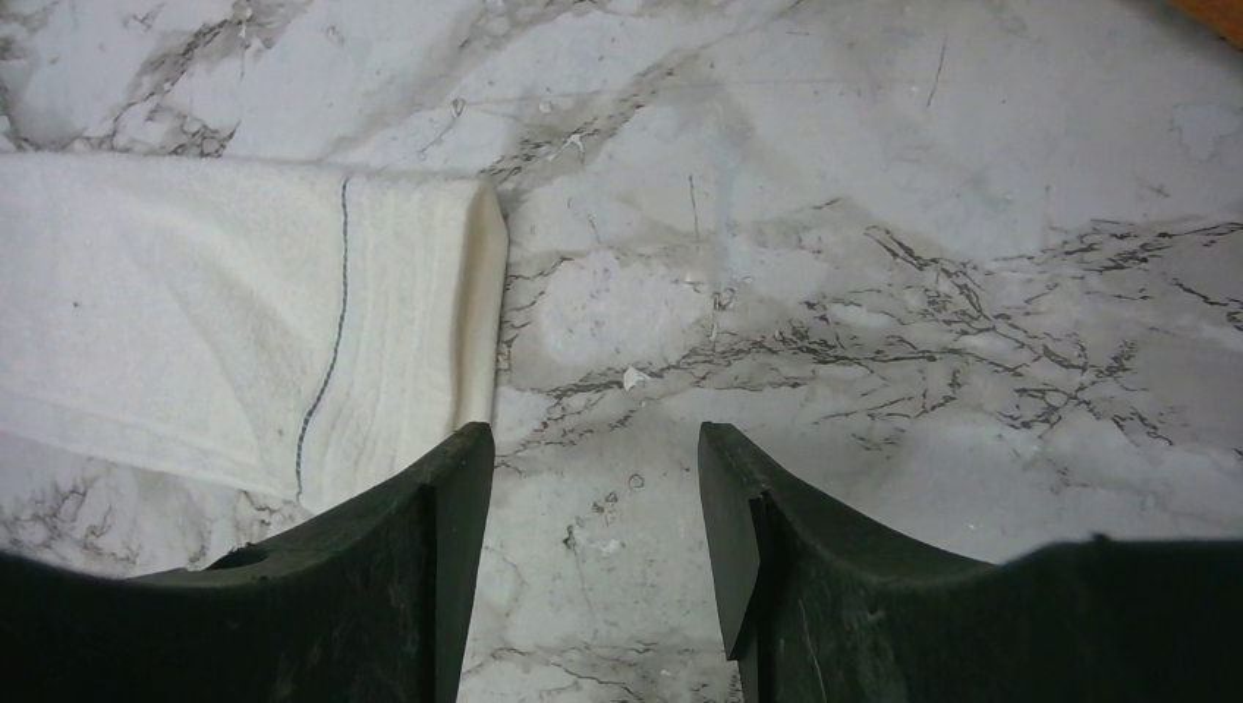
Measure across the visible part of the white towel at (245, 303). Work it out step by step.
Physical size ≈ 15.8 cm
Opposite edges: (230, 484), (257, 161)
Apparent size = √((257 - 230)² + (484 - 161)²) = 324 px
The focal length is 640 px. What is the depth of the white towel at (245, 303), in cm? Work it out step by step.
Depth = focal length · physical size / apparent size = 640 · 15.8 / 324 = 31.2 cm
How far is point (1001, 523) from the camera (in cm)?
18.5
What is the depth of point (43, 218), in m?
0.370
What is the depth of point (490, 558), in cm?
25.4
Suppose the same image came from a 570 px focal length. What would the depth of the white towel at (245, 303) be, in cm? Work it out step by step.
Depth = focal length · physical size / apparent size = 570 · 15.8 / 324 = 27.8 cm
